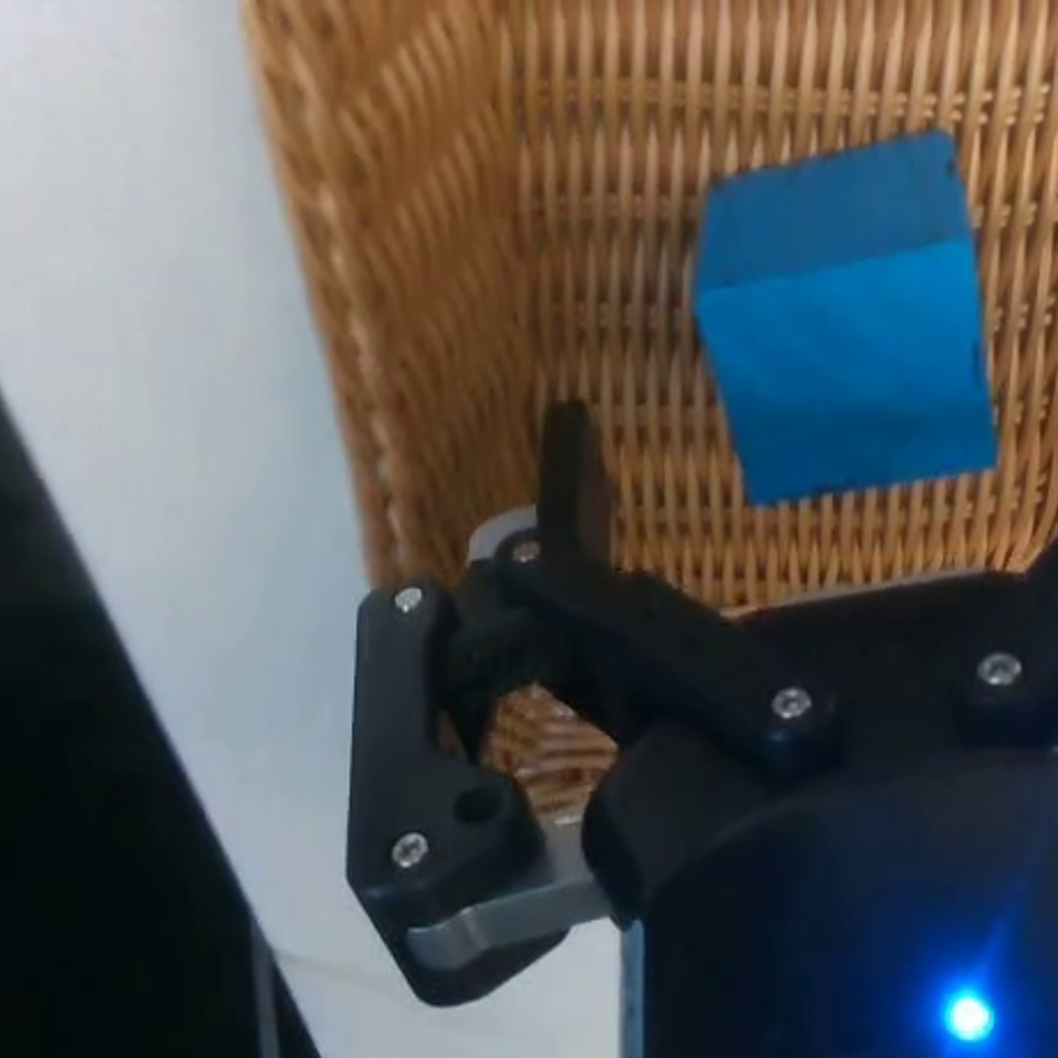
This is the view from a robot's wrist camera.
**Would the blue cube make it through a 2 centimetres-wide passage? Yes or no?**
no

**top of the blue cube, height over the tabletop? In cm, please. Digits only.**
7.1

